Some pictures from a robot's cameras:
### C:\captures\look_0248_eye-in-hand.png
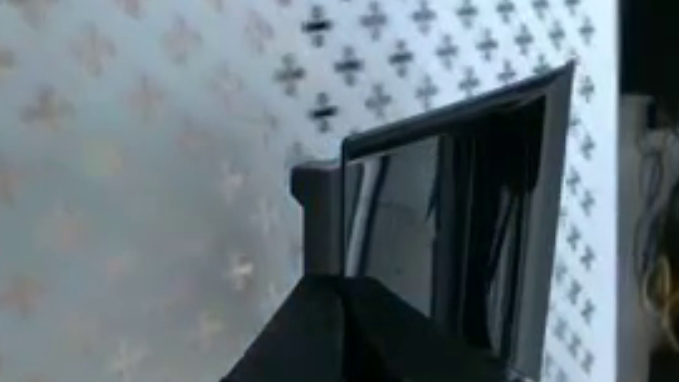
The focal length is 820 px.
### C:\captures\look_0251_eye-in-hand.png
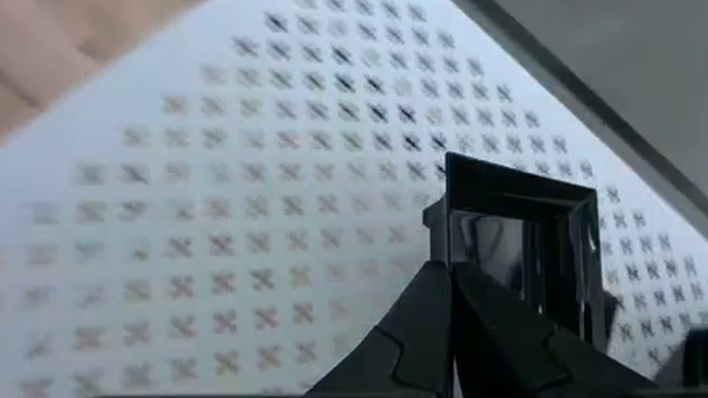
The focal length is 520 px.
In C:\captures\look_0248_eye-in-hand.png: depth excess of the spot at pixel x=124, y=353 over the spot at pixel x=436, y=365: 47 mm.
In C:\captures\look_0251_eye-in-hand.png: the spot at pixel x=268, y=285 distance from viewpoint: 160 mm.
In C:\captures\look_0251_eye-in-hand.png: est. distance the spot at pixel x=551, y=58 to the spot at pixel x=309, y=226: 1667 mm.
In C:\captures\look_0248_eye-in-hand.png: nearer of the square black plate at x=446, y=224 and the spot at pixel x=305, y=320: The spot at pixel x=305, y=320.
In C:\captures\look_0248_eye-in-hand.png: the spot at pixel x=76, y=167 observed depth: 117 mm.
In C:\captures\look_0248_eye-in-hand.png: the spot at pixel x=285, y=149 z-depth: 148 mm.
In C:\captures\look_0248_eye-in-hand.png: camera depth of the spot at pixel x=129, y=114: 123 mm.
